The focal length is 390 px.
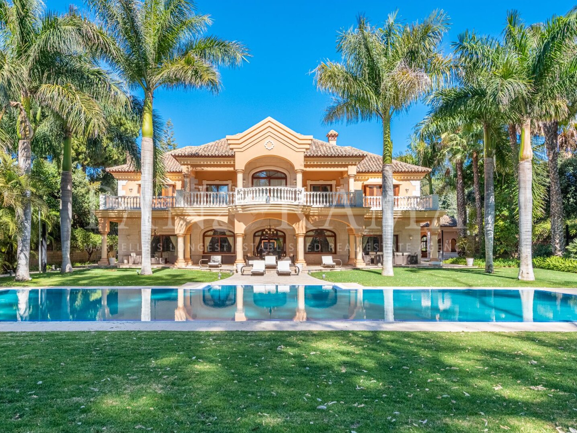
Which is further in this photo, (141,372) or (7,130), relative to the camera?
(7,130)

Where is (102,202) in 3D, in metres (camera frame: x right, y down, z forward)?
(-12.71, -0.97, 26.04)

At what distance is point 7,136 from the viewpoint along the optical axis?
1715 centimetres

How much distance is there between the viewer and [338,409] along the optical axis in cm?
409

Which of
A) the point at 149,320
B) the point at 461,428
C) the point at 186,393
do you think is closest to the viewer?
the point at 461,428

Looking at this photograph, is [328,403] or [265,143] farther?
[265,143]

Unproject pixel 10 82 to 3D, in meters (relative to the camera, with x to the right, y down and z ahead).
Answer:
(-10.59, -5.10, 14.41)

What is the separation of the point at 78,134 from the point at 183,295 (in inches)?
371

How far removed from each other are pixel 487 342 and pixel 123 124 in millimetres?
37666

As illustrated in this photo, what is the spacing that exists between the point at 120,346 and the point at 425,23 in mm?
18264

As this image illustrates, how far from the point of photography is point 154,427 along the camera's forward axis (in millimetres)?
3604

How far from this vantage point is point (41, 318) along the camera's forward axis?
32.1 feet

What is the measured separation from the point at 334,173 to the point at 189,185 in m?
10.3

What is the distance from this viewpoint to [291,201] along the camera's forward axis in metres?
22.5

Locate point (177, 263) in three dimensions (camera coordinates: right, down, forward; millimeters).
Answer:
(-7190, 3016, 24877)

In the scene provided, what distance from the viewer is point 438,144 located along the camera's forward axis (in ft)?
112

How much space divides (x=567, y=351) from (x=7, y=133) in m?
22.7

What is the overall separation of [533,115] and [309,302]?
499 inches

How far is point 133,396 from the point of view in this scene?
4.31 meters

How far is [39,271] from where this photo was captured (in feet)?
71.4

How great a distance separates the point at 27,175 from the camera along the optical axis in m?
16.3

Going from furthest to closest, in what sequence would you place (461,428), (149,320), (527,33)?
(527,33) → (149,320) → (461,428)

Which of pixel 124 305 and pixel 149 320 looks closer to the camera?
pixel 149 320
